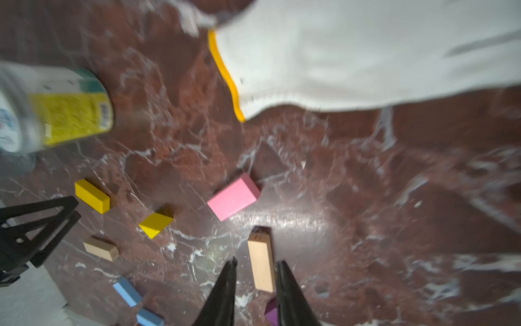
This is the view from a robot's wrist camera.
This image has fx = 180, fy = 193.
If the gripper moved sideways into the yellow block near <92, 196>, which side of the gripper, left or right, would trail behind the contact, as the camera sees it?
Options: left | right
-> right
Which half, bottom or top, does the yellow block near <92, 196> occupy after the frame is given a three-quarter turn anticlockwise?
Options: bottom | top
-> top
